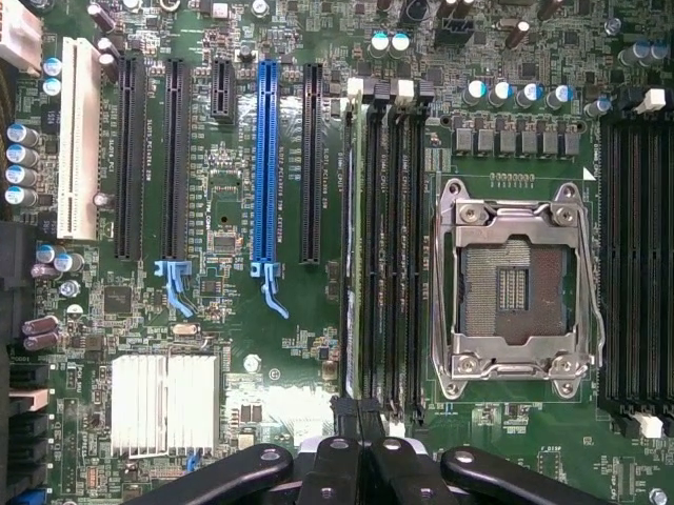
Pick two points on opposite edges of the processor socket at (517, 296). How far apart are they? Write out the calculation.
Actual span ≈ 8.3 cm
Endpoints: (517, 201), (517, 379)
Apparent span = 379 - 201 = 178 px
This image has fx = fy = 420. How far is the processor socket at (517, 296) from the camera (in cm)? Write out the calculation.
Depth = focal length · actual span / apparent span = 420 · 8.3 / 178 = 19.6 cm
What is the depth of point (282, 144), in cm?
19.3
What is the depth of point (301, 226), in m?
0.19
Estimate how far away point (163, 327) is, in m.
0.19
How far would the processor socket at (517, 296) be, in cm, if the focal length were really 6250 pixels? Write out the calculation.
Depth = focal length · actual span / apparent span = 6250 · 8.3 / 178 = 291.4 cm
